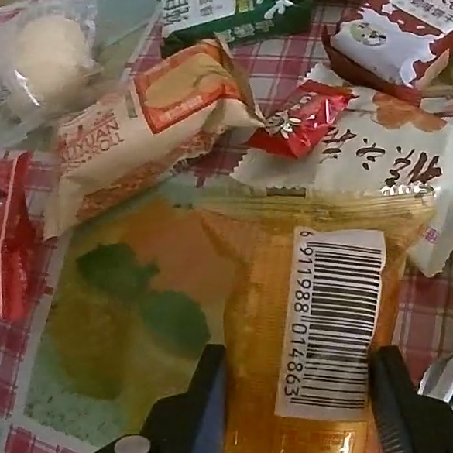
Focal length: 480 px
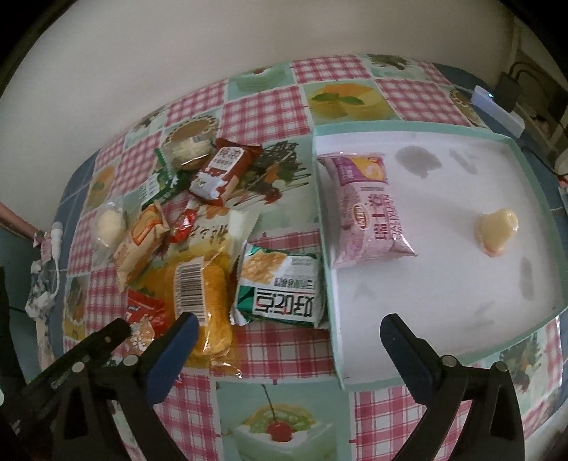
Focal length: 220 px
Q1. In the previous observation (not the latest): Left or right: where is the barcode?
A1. right

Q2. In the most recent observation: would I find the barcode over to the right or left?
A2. left

